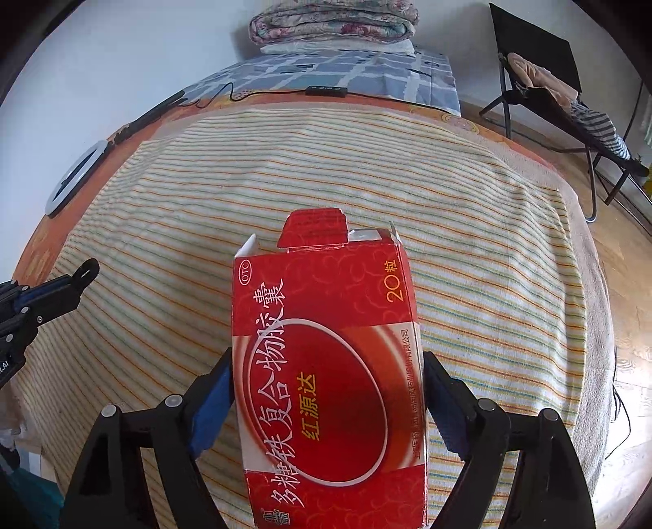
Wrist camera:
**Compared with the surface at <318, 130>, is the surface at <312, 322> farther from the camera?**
No.

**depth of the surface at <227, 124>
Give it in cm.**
The estimated depth of the surface at <227, 124> from the camera is 25.0 cm.

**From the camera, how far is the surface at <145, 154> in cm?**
As far as I can tell, the surface at <145, 154> is 26.3 cm from the camera.

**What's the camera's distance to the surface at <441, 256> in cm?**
Relative to the camera, the surface at <441, 256> sits at a depth of 14.9 cm.

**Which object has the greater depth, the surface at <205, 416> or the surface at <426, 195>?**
Comparing how far the surface at <205, 416> and the surface at <426, 195> are from the camera, the farther is the surface at <426, 195>.

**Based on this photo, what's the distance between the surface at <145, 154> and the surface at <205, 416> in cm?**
In the real scene, the surface at <145, 154> and the surface at <205, 416> are separated by 38.5 cm, point to point.

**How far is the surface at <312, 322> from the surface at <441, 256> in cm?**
As the crow flies, the surface at <312, 322> to the surface at <441, 256> is 10.0 cm.

